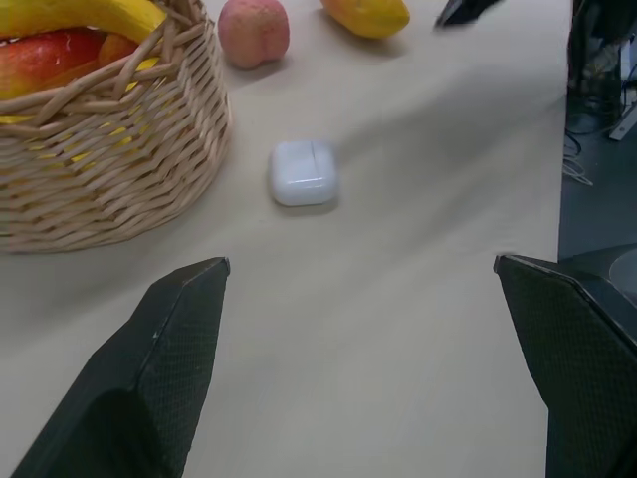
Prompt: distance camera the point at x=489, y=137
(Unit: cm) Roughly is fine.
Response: 32 centimetres

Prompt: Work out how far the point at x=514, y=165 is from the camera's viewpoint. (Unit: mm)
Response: 302 millimetres

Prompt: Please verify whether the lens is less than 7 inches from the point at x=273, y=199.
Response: no

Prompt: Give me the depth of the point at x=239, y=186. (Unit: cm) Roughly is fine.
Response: 29 centimetres

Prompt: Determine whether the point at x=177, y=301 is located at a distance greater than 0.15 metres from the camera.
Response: no

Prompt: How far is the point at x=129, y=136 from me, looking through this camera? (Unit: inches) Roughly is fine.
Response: 8 inches

